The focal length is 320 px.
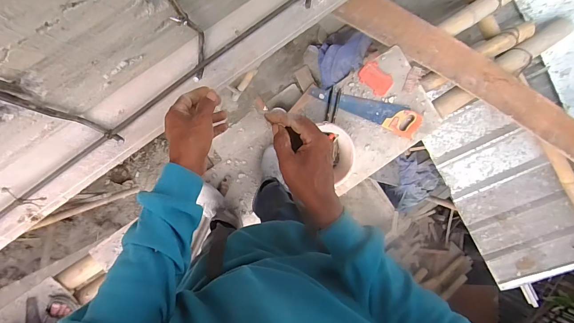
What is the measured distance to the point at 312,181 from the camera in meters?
0.381

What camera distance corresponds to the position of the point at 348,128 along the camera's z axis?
1.300 meters

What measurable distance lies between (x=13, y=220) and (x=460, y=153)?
6.081 ft

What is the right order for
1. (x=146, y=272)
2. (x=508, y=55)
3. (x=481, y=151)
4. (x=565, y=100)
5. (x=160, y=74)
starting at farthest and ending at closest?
(x=481, y=151), (x=565, y=100), (x=508, y=55), (x=160, y=74), (x=146, y=272)

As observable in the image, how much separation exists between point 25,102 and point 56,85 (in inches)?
1.37

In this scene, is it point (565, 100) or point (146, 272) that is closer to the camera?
point (146, 272)

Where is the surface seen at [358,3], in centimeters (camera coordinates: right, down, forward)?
(28.4, -62.8, 126.5)

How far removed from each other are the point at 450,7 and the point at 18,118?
159.2 centimetres

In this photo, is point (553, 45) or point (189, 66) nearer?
point (189, 66)

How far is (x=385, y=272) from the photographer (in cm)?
37.1

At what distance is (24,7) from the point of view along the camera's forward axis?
23.0 cm

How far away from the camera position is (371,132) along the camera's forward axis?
1.305 metres

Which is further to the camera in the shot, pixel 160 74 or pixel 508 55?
pixel 508 55

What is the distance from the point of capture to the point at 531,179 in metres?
1.684

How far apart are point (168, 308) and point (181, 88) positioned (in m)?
0.319

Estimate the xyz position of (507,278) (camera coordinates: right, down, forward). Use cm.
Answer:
(141.6, 75.0, 204.6)

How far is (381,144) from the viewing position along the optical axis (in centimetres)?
131.4

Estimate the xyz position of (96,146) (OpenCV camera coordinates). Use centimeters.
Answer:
(-29.6, -2.4, 49.3)

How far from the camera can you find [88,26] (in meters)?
0.297

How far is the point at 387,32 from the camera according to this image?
4.180 ft

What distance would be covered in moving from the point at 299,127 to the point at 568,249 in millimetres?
2241

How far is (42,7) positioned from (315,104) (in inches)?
42.26

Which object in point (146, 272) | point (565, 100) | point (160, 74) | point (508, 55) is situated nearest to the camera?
point (146, 272)
